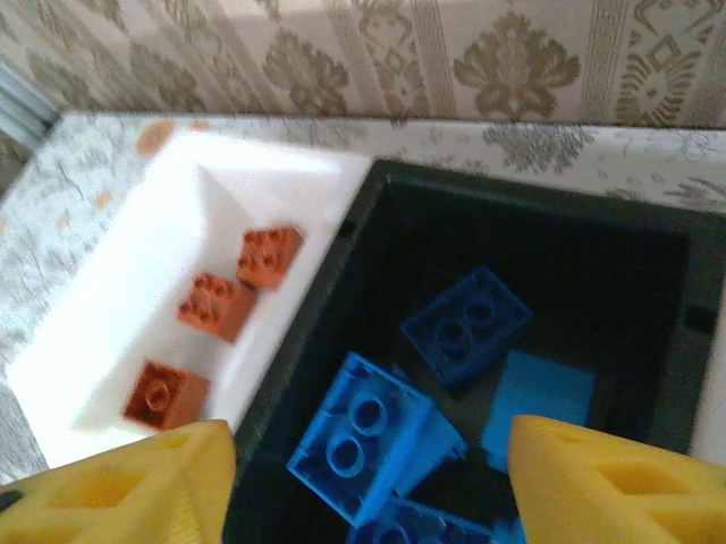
3 cm forward along the gripper axis — would that still leave it short of the blue brick located at (369, 436)? (yes/no) yes
